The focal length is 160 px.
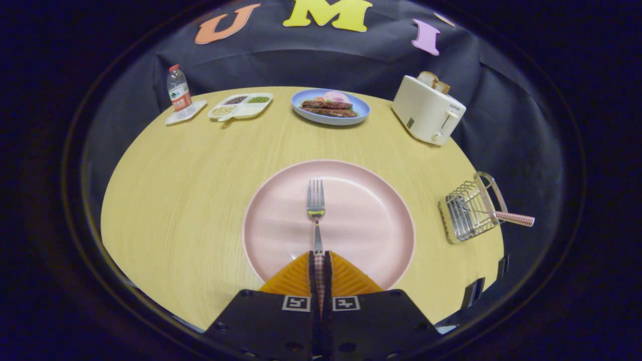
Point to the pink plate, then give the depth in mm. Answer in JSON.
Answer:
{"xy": [371, 220], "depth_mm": 198}

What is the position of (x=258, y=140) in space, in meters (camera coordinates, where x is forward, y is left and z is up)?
(0.276, 0.126, 0.094)

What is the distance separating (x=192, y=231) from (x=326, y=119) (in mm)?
325

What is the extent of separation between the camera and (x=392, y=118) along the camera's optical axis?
429 millimetres

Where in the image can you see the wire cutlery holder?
(464, 213)

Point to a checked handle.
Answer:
(516, 218)

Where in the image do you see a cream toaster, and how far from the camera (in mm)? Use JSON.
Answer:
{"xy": [426, 114], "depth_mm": 297}

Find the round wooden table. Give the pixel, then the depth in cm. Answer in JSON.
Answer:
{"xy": [190, 200], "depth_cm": 17.1}

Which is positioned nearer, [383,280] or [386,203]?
[383,280]

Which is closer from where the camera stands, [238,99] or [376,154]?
[376,154]

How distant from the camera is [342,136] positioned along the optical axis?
0.321 meters

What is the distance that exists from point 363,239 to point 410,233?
2.43 inches

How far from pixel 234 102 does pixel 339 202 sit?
41.5 centimetres

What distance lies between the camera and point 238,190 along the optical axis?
200 millimetres

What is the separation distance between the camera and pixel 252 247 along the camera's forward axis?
0.459 ft

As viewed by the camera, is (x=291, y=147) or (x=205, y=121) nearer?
(x=291, y=147)

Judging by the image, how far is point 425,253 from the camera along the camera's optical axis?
17.9cm

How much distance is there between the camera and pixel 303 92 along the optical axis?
38.1 centimetres

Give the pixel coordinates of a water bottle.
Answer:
(179, 94)

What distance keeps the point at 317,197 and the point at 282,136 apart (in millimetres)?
169

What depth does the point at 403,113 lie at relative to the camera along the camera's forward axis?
0.392 m

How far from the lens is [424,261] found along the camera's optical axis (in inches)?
6.70

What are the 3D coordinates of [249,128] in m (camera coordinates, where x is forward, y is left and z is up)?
(0.297, 0.161, 0.136)
